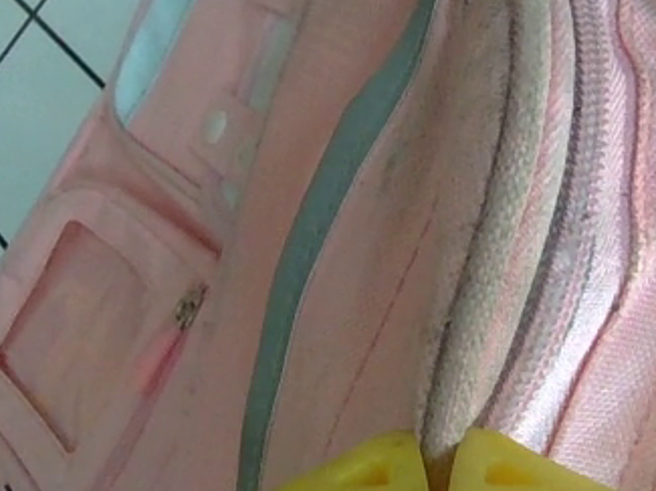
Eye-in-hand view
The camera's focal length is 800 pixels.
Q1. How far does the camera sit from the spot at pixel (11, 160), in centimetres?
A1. About 45.7 centimetres from the camera.

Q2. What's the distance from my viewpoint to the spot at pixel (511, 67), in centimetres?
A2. The camera is 10.3 centimetres from the spot at pixel (511, 67).

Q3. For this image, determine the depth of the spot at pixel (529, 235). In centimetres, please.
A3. Somewhere near 9.8 centimetres.

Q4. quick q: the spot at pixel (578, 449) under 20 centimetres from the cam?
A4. Yes

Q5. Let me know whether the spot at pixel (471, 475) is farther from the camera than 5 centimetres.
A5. Yes

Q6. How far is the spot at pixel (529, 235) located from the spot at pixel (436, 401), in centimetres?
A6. The distance is about 2.3 centimetres.

